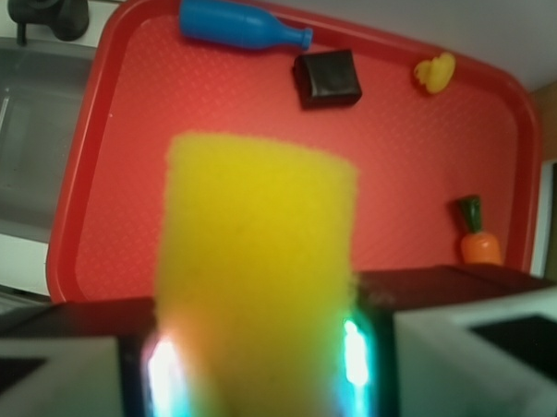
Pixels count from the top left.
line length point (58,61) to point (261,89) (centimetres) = 18.6
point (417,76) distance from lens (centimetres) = 26.9
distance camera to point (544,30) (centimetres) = 22.4
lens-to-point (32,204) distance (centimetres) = 23.8
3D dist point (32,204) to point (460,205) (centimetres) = 36.2
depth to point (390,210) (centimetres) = 26.8
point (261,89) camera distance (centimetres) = 26.0
